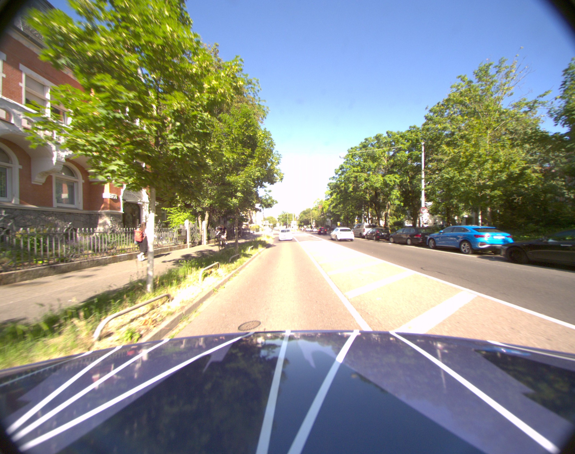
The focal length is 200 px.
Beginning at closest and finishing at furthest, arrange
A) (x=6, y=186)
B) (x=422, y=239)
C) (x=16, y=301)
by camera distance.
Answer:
(x=16, y=301) → (x=6, y=186) → (x=422, y=239)

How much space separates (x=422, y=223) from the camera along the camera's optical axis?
6121 centimetres

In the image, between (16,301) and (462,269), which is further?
(462,269)

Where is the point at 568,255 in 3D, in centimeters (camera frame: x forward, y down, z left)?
(642, 92, -901)

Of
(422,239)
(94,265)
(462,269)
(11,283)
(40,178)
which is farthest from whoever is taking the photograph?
(422,239)

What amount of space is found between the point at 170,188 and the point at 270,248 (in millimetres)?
13489

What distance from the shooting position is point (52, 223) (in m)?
11.0

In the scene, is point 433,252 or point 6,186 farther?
point 433,252

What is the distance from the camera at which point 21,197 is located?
983cm

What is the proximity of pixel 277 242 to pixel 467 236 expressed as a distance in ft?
56.1

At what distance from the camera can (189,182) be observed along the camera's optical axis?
16.1 ft

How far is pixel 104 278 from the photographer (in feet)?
20.6

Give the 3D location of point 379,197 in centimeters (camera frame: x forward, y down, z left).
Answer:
(3697, -534, -1683)

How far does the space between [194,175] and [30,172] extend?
12.3 meters

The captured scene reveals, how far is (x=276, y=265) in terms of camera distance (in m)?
9.23

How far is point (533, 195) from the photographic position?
539 inches

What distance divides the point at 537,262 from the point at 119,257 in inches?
644

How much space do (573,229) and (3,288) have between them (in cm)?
2674

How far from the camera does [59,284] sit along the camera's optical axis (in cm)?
556

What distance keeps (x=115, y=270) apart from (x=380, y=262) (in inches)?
435

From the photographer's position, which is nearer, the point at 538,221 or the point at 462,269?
the point at 462,269

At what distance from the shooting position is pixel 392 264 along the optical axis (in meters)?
9.00

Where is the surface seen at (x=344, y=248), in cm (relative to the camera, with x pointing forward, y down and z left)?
(1563, 170, -439)
